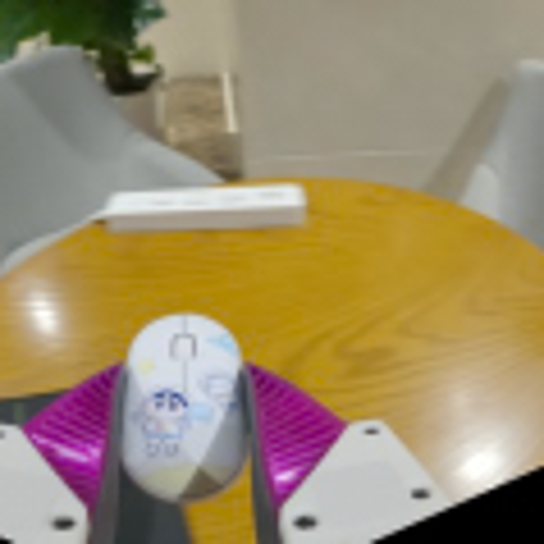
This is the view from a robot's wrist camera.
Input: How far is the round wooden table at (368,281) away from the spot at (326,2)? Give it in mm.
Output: Straight line: 627 mm.
